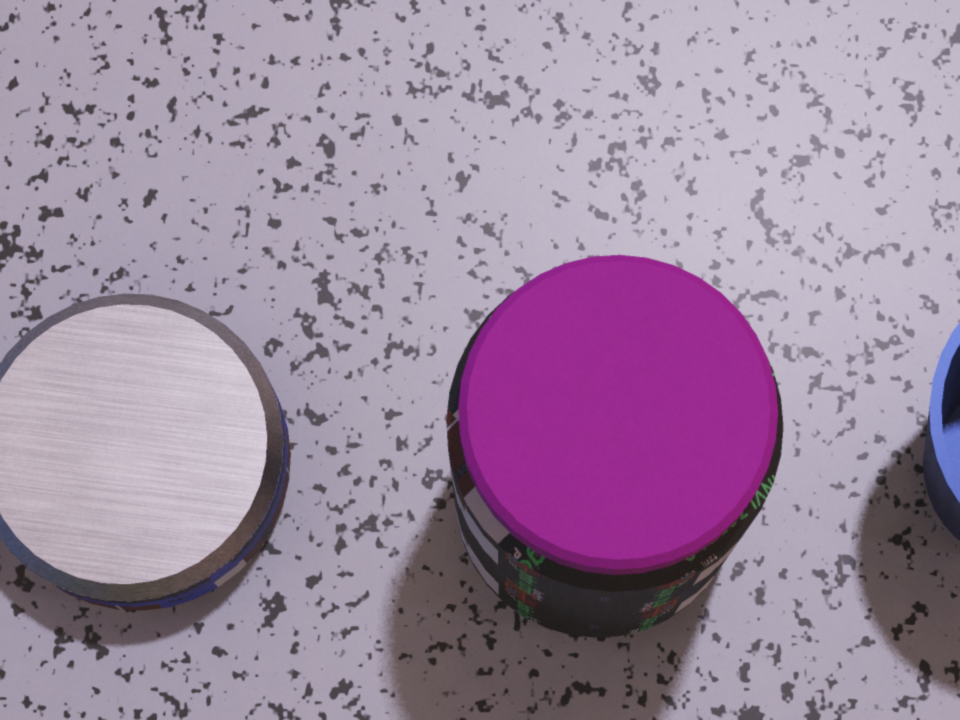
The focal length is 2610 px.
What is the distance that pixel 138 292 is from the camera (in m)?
0.753

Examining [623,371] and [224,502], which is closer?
[623,371]

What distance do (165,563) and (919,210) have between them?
0.239m

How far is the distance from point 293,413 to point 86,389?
6.4 centimetres

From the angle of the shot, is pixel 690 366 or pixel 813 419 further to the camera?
pixel 813 419

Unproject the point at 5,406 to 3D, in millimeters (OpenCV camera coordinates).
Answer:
(-129, 13, 712)

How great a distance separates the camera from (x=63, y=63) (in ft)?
2.517

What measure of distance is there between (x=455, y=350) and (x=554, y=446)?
15.6cm

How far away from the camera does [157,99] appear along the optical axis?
30.11 inches

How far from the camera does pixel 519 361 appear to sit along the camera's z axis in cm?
60.1

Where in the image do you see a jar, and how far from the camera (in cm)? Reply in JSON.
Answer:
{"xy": [610, 443], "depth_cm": 59.7}

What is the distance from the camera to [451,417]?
0.617 meters

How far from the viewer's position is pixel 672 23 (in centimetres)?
76.8

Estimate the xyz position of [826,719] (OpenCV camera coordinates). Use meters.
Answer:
(0.097, 0.100, 0.728)

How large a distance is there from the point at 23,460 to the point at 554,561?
176 millimetres

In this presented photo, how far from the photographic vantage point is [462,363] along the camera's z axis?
2.035ft

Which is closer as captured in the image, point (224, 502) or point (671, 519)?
point (671, 519)

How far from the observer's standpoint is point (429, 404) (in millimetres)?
746
